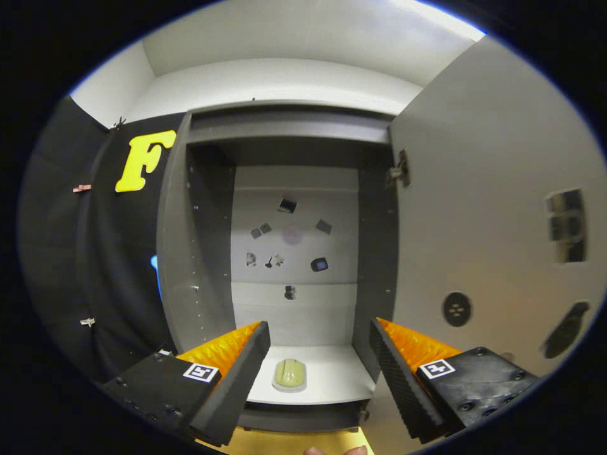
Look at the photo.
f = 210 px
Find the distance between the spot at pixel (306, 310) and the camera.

52.5 cm

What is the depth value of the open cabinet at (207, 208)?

40.2 cm

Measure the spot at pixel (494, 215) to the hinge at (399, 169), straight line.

18.5 cm

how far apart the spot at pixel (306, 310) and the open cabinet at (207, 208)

38.9 cm

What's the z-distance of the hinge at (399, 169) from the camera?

27.8 cm

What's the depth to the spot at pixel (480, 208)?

13.3 cm

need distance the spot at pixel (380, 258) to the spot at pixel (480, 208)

26.7 cm

